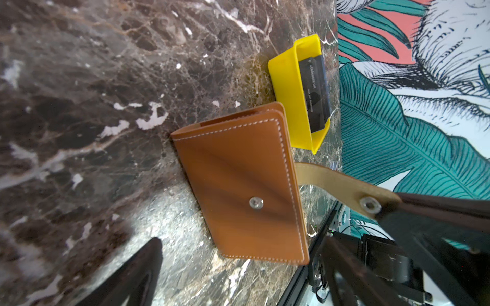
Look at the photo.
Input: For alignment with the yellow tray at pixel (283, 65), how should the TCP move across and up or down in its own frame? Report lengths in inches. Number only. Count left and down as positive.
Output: (-2.1, -3.1)
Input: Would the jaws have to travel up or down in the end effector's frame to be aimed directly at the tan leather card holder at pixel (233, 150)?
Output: up
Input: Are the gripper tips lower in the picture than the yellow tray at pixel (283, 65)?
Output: yes
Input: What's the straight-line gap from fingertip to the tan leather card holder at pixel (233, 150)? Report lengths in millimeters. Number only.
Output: 50
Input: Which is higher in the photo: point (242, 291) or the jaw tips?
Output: the jaw tips
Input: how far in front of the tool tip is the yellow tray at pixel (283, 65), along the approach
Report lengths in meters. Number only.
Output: 0.153
